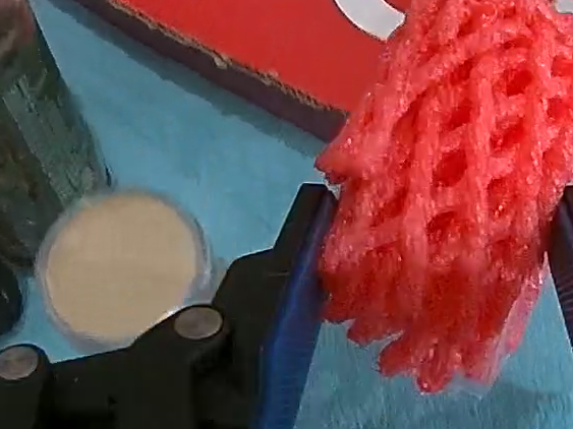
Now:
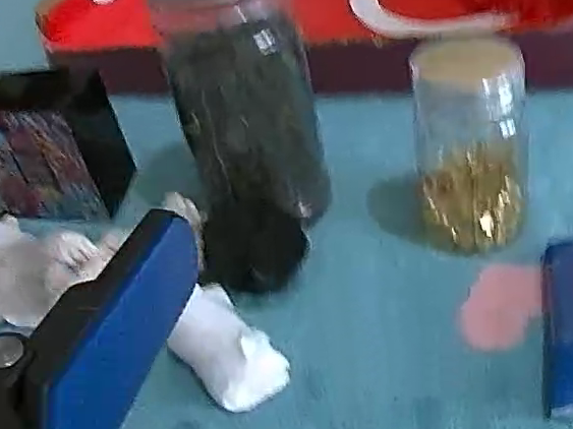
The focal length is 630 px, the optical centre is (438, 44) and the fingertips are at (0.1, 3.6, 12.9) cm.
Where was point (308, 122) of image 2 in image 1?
[58, 171]
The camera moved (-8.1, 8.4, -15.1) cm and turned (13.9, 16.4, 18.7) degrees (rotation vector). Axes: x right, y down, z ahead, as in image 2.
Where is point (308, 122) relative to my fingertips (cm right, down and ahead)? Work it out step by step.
In image 1: (58, 171)
Lens distortion: too large to triangulate
Estimated depth ≈ 25.2 cm
Right of the camera = (x - centre x) * depth / focal length = (308 - 438) * 25.2 / 630 = -5.2 cm
Down from the camera = (y - centre y) * depth / focal length = (122 - 44) * 25.2 / 630 = 3.1 cm
Offset = (right, down, depth) - fingertips = (-5.2, 3.1, 25.2) - (0.1, 3.6, 12.9) = (-5.3, -0.5, 12.3) cm
If I closed now, would that point be between the fingertips? no
